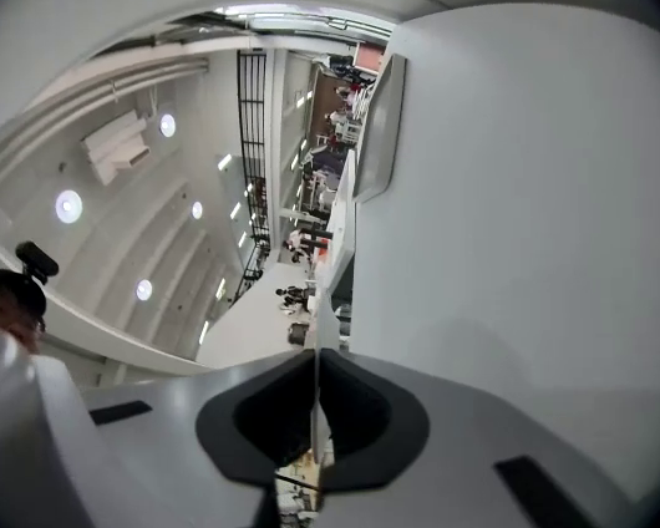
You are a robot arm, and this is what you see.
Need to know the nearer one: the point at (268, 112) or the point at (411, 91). The point at (411, 91)
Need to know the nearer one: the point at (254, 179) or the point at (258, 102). The point at (258, 102)
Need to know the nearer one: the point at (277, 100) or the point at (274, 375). The point at (274, 375)
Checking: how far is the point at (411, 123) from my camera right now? Approx. 0.31 metres
